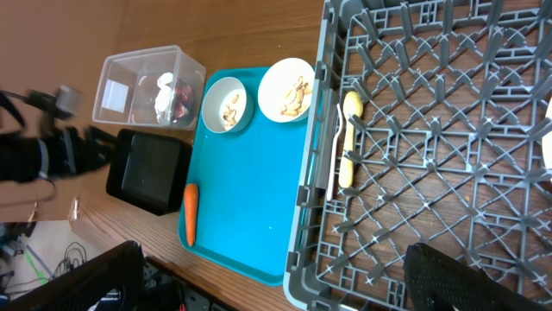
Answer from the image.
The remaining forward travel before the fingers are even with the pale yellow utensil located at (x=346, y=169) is 0.313 meters.
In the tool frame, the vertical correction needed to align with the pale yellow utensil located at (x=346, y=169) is 0.130 meters down.
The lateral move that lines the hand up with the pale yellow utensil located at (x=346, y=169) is 0.110 meters right.
